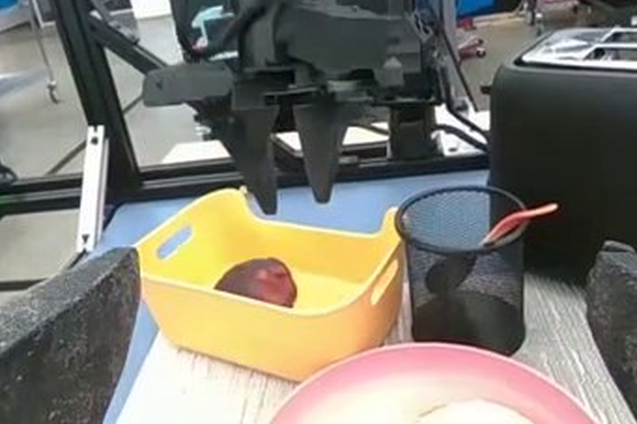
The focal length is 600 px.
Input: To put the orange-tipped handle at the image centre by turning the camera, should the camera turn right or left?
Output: right
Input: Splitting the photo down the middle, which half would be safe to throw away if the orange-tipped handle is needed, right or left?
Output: left
